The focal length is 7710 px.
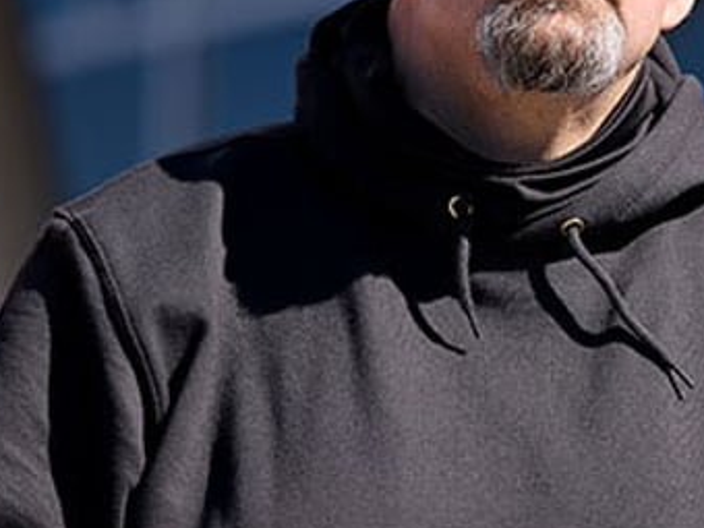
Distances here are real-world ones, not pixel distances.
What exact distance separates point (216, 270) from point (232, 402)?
22 centimetres

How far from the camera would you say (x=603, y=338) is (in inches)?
324

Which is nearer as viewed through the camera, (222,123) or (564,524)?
(564,524)

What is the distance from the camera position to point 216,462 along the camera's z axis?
8083 mm

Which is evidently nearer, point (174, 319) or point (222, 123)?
point (174, 319)

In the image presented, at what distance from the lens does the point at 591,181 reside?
27.4 feet

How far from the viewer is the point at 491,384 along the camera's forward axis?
26.7ft

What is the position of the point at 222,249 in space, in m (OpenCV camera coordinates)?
(-0.14, -0.02, 8.36)

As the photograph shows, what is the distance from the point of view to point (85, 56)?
164 feet

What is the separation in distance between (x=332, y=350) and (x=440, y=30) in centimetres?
43

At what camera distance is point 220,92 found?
47.7 metres

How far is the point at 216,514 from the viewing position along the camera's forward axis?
7982 mm

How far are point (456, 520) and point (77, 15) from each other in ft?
138

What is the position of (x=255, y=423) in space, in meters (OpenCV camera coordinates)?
(-0.10, 0.17, 8.08)

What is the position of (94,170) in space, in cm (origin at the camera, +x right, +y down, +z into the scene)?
(-168, -61, 5020)

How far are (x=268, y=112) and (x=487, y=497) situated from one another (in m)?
38.5

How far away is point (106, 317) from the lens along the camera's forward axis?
8.14 metres

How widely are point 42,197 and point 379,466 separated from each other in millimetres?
22587

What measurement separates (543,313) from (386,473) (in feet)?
1.20

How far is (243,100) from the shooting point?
47.2 m
